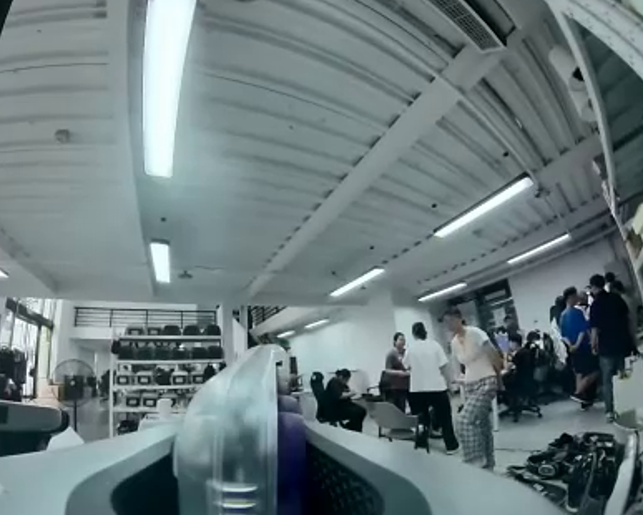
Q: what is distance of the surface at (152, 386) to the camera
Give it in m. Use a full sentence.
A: The surface at (152, 386) appears at a camera distance of 3.159 meters.
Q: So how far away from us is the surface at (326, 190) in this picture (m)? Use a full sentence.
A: The surface at (326, 190) is at a depth of 2.676 meters.
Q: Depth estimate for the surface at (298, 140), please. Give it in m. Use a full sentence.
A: Measured from the camera, the surface at (298, 140) is 2.020 meters away.
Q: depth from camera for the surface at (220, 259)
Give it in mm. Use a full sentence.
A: The z-distance from the camera to the surface at (220, 259) is 3646 millimeters.
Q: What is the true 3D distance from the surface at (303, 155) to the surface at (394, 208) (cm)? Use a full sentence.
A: The distance from the surface at (303, 155) to the surface at (394, 208) is 148.4 centimeters.
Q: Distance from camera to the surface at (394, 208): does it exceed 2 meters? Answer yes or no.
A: Yes.
